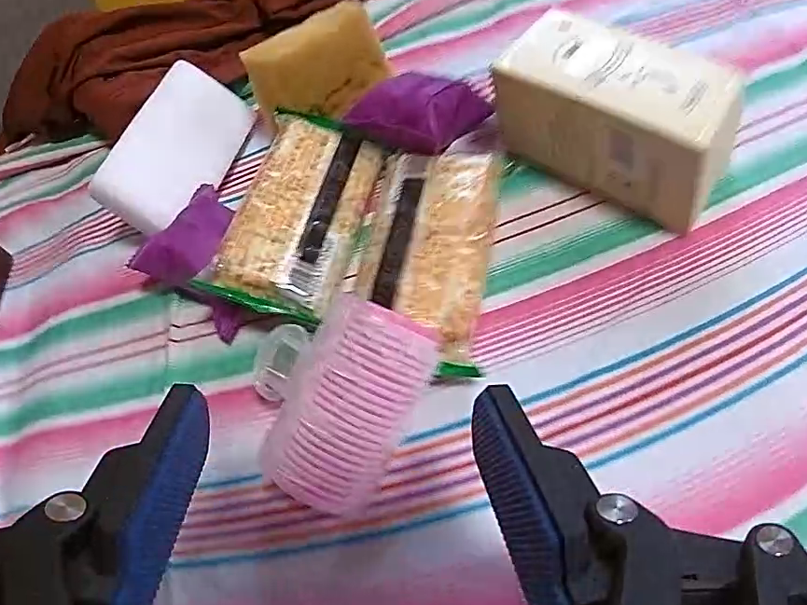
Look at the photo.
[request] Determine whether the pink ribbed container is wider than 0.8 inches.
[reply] yep
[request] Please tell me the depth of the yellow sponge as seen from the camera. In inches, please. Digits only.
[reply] 10.6
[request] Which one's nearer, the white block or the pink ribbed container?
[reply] pink ribbed container
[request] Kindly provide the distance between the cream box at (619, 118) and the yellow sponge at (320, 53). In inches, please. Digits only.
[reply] 5.8
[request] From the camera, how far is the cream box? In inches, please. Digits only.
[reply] 7.2
